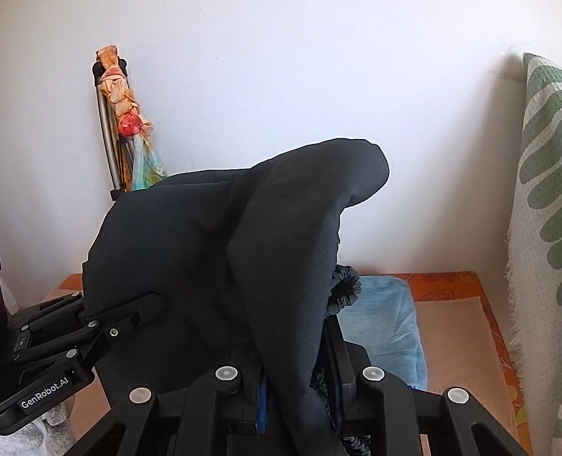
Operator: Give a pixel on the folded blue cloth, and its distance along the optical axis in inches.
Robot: <388, 326>, 14.1 inches
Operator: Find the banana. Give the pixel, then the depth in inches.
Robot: no banana in this image
